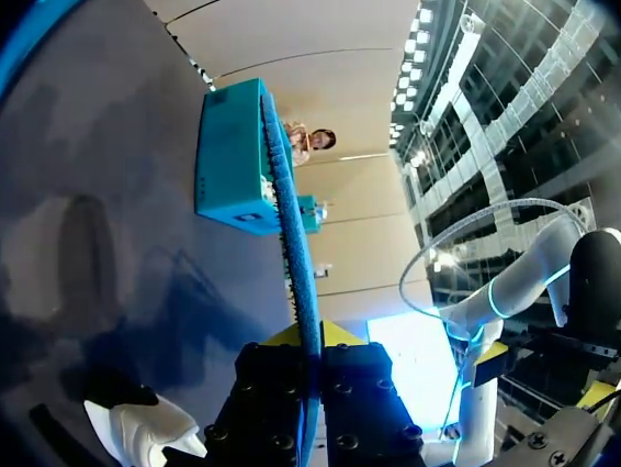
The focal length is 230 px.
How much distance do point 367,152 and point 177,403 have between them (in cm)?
312.0

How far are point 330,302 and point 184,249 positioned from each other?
1.979 meters

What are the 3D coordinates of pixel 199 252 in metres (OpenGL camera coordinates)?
(-0.211, -0.035, -0.403)

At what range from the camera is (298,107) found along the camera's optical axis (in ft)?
7.134

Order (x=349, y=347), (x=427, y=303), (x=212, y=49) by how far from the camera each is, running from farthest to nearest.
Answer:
(x=427, y=303), (x=212, y=49), (x=349, y=347)

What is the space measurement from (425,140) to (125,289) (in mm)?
7013

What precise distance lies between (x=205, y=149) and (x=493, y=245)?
5802 mm

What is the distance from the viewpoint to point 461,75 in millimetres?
3316

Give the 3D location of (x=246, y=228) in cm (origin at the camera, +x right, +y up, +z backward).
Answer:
(-17.4, 1.5, -61.2)

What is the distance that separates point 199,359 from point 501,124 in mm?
5232

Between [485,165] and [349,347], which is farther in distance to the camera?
[485,165]

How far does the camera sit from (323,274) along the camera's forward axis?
2.074m

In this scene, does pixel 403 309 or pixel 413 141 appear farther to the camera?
pixel 413 141

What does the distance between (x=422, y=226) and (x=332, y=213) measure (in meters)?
5.063

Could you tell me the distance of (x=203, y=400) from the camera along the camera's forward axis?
29.6 centimetres

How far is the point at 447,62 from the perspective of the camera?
3469 mm

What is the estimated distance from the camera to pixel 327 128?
8.282ft

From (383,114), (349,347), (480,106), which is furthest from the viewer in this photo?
(480,106)

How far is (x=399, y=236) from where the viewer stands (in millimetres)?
2354

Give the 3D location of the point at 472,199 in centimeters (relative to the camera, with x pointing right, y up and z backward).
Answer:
(400.5, 84.0, -470.0)

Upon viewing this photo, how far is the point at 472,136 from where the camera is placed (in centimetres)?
389.9

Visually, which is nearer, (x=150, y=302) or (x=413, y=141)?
(x=150, y=302)

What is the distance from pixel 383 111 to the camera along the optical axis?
224.6 cm
